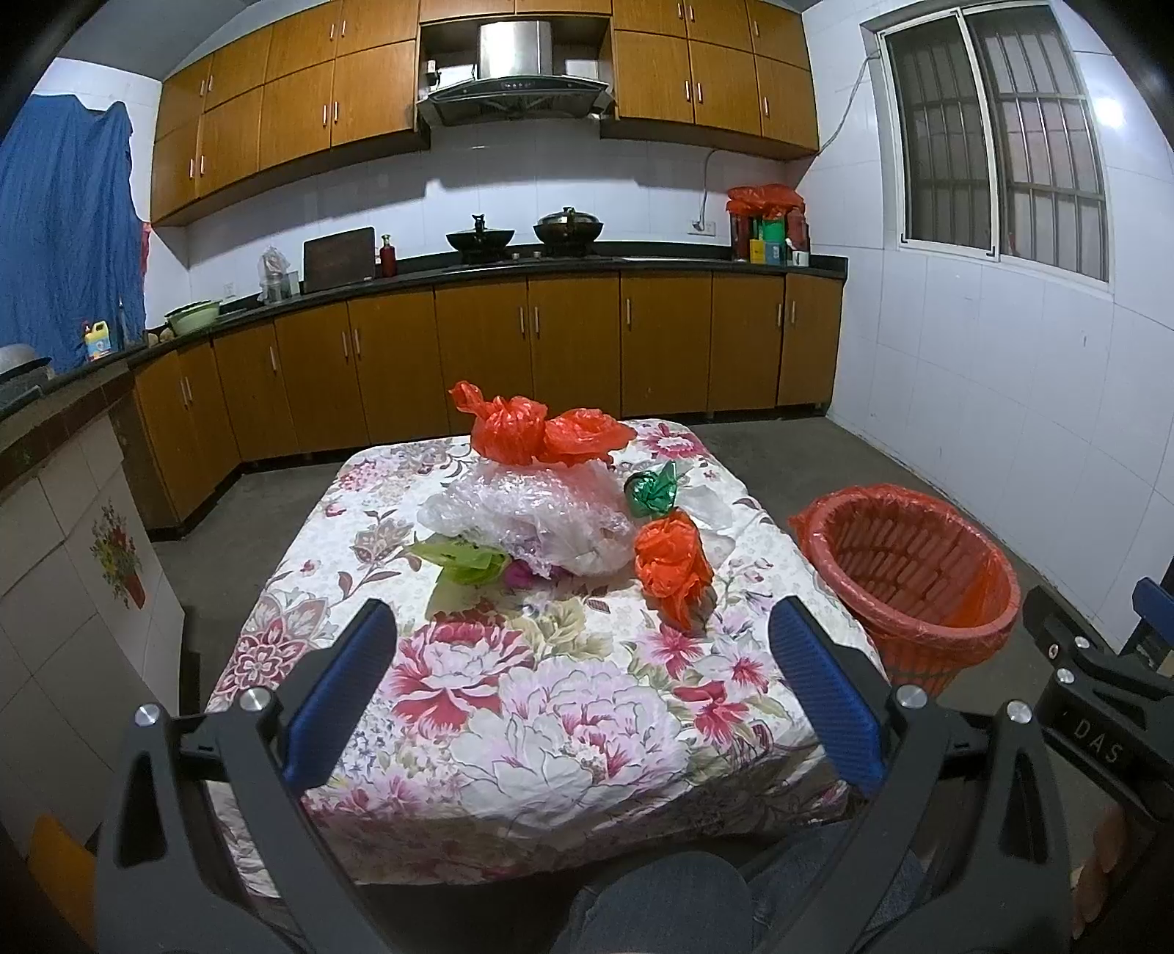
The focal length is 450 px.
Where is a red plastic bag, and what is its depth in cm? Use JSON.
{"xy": [580, 435], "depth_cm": 39.4}
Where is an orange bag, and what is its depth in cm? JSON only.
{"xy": [674, 571], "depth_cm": 33.6}
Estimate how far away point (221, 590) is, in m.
1.076
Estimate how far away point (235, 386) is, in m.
1.606
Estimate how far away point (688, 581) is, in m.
0.326
